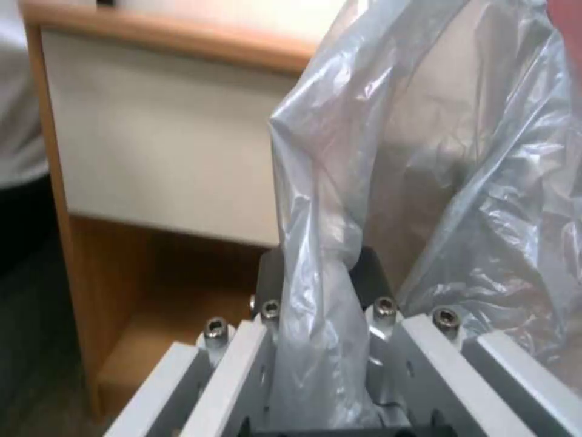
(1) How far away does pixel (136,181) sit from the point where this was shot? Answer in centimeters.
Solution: Around 32.3 cm.
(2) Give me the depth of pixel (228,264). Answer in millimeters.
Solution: Around 676 mm.
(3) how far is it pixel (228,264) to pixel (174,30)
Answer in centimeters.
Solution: Around 46.4 cm.
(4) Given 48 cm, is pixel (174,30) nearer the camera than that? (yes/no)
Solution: Yes.
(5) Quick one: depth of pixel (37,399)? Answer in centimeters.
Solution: Around 46.0 cm.
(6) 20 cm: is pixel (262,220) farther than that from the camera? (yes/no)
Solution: Yes.
